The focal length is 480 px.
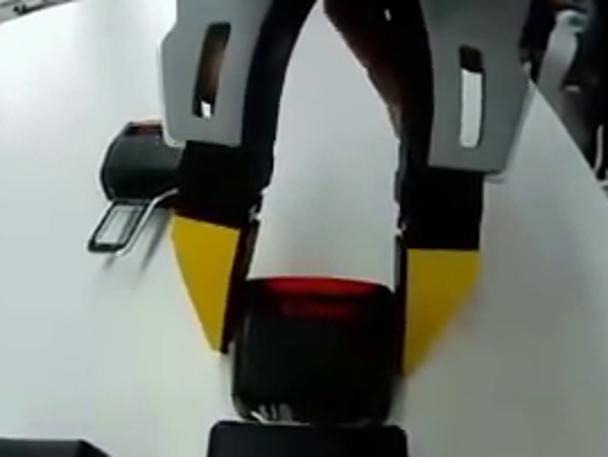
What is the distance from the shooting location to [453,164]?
0.439ft

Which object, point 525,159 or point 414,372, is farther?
point 525,159

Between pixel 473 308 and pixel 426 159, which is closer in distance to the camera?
pixel 426 159

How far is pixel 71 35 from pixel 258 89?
469 millimetres

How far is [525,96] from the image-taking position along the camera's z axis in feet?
0.411

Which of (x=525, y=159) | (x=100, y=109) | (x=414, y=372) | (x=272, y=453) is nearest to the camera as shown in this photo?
(x=272, y=453)

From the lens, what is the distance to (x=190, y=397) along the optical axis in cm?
15.2

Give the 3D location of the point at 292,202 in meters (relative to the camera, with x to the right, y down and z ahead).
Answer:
(-0.005, -0.012, 0.226)

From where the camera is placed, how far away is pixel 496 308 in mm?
182

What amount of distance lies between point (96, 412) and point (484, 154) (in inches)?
5.96

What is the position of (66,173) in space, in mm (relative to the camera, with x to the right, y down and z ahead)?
(-136, -39, 256)

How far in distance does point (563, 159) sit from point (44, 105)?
1.216 ft

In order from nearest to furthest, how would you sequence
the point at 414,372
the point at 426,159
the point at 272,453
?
the point at 272,453 < the point at 426,159 < the point at 414,372

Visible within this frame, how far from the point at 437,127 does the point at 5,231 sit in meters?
0.214

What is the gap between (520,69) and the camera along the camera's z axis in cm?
12.2

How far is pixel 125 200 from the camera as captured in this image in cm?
22.0

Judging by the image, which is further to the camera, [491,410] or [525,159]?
[525,159]

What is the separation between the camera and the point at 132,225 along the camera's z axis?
0.692 feet

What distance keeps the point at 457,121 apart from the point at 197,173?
3.06 inches

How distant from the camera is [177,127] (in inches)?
5.61

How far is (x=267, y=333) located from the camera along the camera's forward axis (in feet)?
0.484

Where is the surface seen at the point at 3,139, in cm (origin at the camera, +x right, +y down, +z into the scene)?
(-21.5, -8.0, 30.2)
